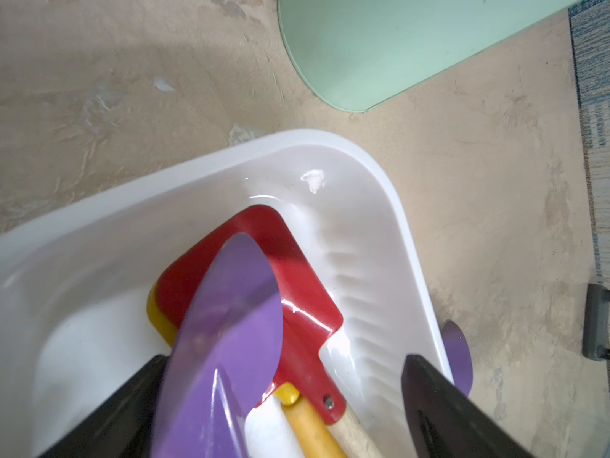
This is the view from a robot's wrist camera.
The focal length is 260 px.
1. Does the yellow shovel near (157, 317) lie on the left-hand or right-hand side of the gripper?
left
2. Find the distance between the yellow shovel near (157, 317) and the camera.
110mm
